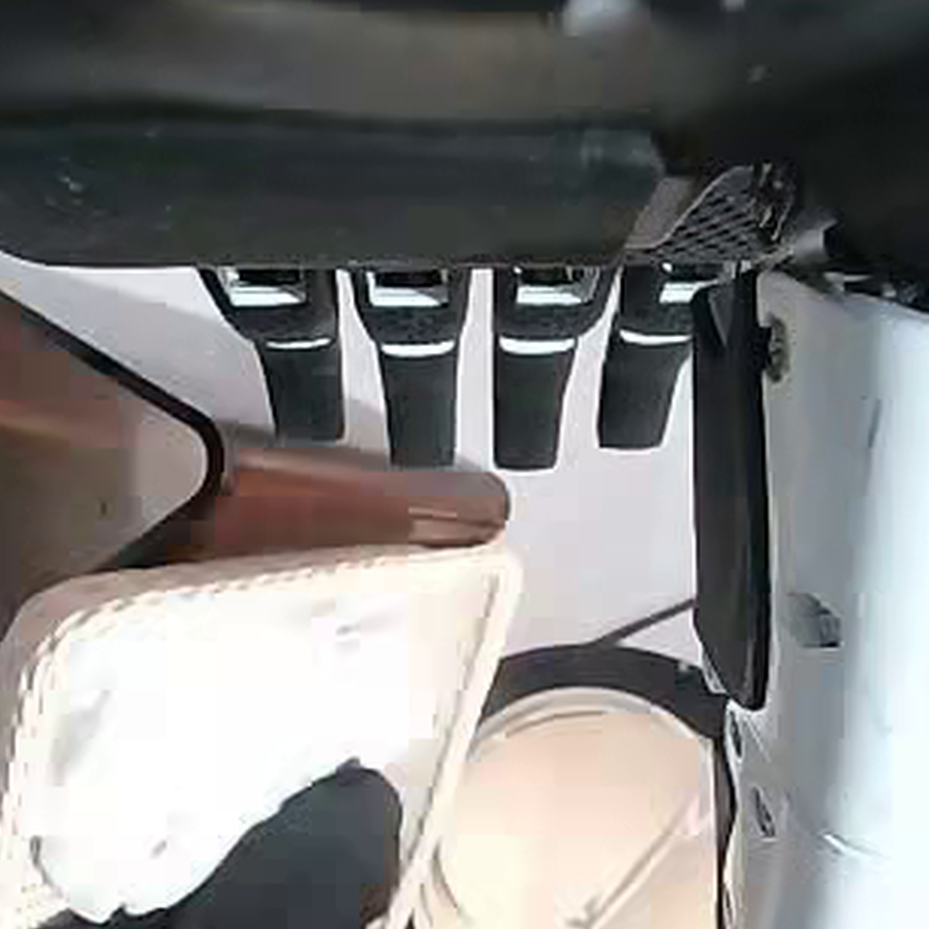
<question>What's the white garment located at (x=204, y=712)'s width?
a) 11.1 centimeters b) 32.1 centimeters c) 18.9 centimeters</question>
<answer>c)</answer>
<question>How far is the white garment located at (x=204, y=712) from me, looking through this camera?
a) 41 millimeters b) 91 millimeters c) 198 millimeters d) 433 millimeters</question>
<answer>d)</answer>
